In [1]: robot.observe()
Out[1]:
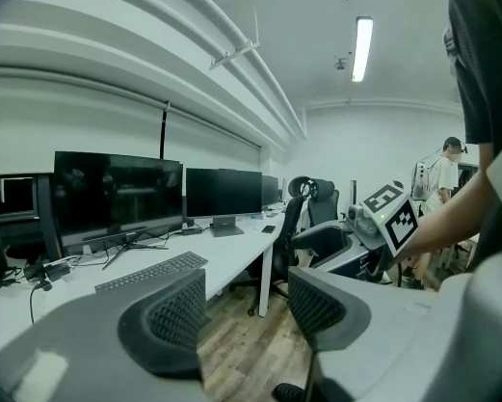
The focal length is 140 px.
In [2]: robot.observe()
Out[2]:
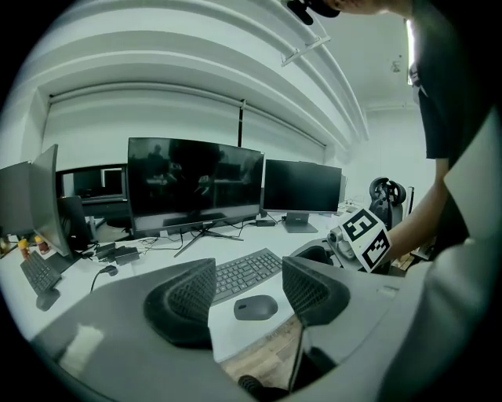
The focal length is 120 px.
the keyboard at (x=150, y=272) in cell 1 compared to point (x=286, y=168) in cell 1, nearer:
the keyboard at (x=150, y=272) in cell 1
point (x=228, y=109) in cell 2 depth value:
0.9 m
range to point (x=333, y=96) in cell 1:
2.3 m
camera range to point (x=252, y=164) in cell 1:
2.4 m
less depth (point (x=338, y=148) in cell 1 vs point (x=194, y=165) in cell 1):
point (x=194, y=165) in cell 1
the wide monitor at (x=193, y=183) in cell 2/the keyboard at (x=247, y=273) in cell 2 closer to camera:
the keyboard
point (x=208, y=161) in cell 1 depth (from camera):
1.5 m
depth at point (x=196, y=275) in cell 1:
0.1 m
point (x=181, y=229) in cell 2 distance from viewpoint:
0.6 m
